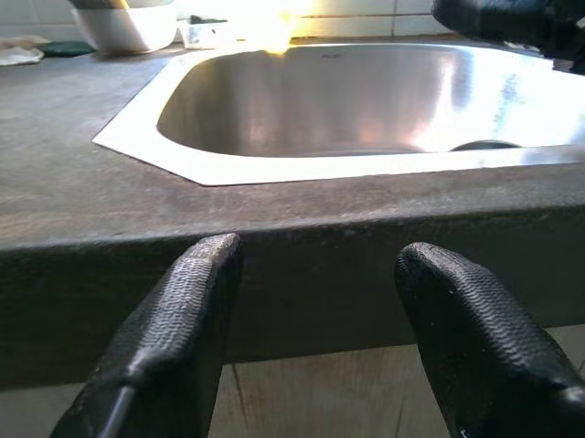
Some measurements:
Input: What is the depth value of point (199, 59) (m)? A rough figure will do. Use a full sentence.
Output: The distance between the camera and point (199, 59) comes out to 0.48 meters.
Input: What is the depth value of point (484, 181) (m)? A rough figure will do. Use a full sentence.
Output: The distance between the camera and point (484, 181) comes out to 0.16 meters.
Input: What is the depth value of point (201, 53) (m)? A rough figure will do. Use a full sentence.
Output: The distance between the camera and point (201, 53) comes out to 0.52 meters.
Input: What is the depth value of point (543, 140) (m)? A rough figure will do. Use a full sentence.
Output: The distance between the camera and point (543, 140) comes out to 0.45 meters.
